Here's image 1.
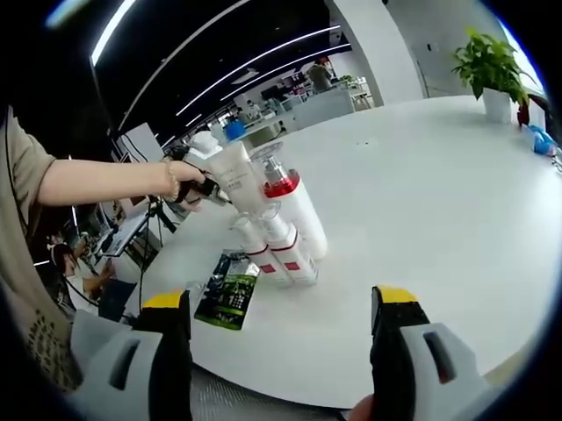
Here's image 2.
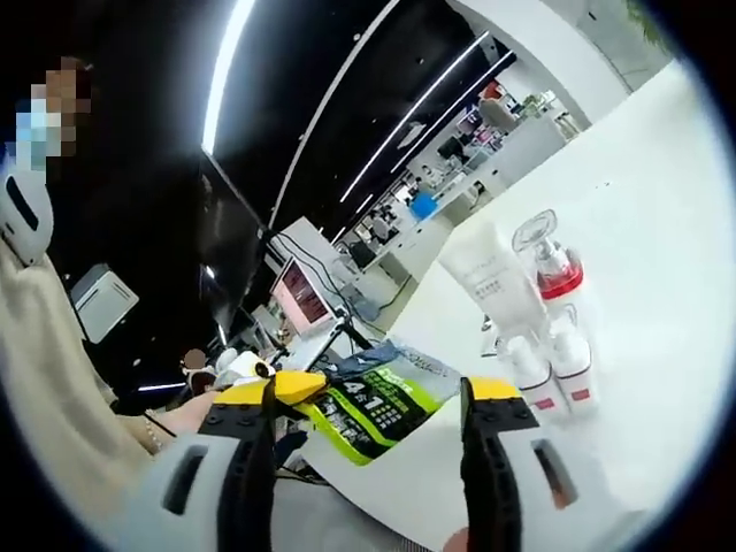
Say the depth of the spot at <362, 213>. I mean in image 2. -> 524.9 centimetres
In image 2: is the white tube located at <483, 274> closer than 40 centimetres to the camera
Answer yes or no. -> yes
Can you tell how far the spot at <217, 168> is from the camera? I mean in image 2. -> 50.4 centimetres
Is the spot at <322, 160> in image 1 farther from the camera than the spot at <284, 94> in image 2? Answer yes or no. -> no
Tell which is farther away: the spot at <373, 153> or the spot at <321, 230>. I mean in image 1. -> the spot at <373, 153>
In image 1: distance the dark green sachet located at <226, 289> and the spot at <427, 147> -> 53.5 centimetres
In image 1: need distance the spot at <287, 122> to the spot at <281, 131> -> 196.3 centimetres
